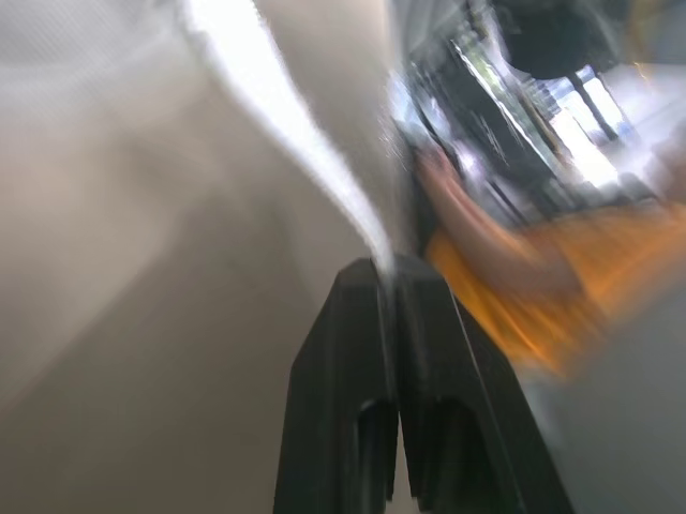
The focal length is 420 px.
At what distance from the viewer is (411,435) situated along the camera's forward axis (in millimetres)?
63

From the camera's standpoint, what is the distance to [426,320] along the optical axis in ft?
0.22

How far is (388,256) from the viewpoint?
0.08 m

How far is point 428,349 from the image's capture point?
0.07 m

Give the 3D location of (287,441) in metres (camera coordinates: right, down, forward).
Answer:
(-0.008, 0.026, 0.058)

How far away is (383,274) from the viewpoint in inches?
3.01

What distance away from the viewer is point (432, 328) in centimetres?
6.7

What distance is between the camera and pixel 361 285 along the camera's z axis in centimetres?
7.3

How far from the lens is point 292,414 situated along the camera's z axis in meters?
0.06

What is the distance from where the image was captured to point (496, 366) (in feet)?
0.20
